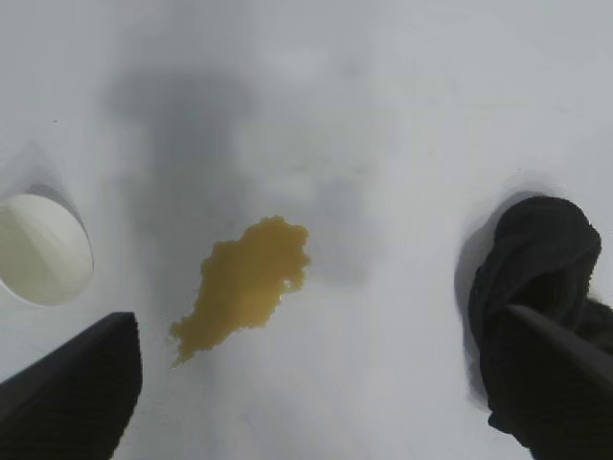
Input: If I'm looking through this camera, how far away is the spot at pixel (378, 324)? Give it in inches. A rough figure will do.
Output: 11
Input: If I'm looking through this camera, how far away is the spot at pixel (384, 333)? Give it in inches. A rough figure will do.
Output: 11
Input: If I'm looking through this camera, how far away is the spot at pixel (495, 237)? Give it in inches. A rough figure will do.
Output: 10
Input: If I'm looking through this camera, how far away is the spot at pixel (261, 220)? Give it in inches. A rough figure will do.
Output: 12
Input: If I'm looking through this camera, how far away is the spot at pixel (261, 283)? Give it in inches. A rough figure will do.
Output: 12
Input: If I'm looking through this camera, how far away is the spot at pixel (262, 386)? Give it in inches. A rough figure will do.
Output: 12
